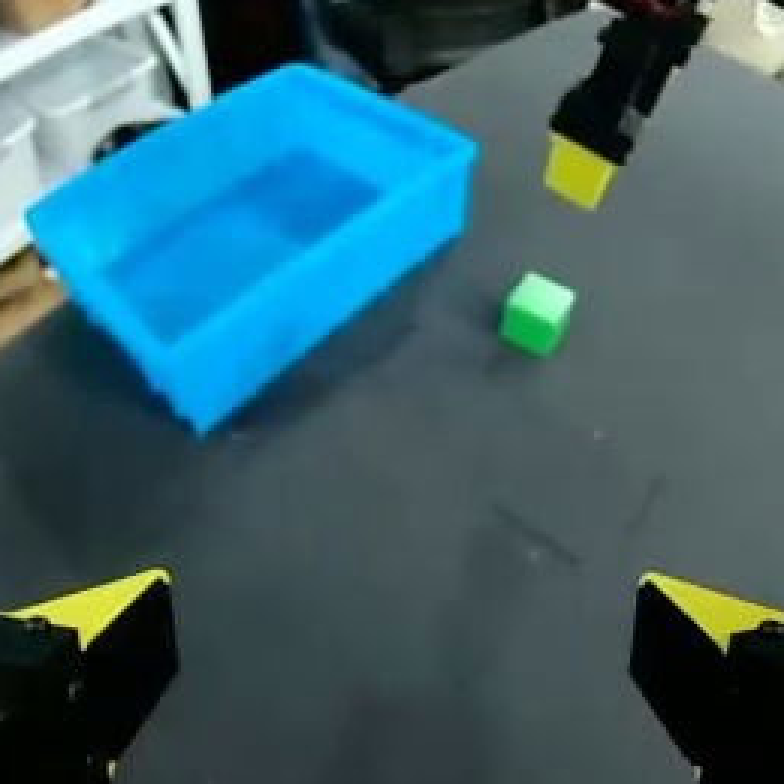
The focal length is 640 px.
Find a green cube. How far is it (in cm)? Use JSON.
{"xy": [535, 321], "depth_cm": 34.3}
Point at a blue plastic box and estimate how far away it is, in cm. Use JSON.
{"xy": [245, 227], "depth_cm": 41.6}
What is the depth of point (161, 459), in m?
0.31
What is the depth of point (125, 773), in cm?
20.9
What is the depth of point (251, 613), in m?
0.26
